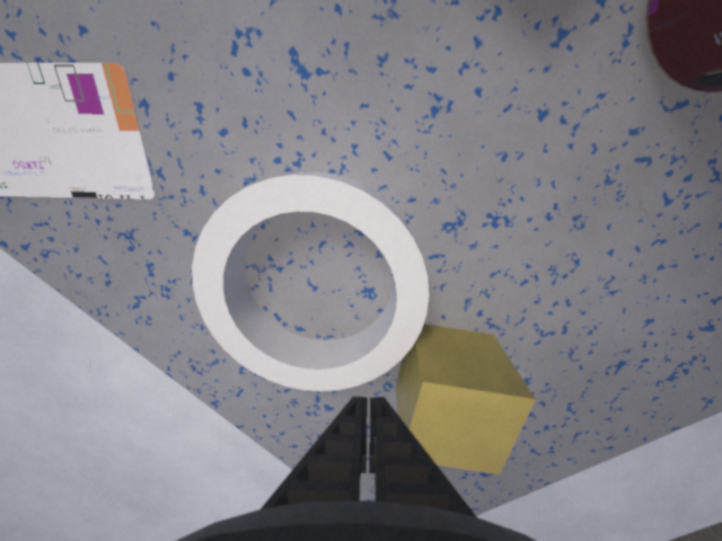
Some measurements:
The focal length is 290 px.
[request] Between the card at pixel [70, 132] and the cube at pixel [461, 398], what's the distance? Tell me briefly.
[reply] roughly 203 mm
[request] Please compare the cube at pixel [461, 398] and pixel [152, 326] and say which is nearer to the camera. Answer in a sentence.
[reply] The cube at pixel [461, 398] sits closer.
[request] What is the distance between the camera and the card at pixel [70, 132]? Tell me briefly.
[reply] About 129 mm.
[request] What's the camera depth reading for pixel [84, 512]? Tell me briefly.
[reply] 237 mm, roughly.
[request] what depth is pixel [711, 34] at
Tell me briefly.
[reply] Roughly 86 mm.
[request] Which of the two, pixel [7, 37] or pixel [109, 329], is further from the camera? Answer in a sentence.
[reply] Pixel [109, 329] is deeper.
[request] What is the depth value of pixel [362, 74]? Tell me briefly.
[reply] Approximately 116 mm.
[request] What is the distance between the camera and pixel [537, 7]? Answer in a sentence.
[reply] It's about 105 mm away.
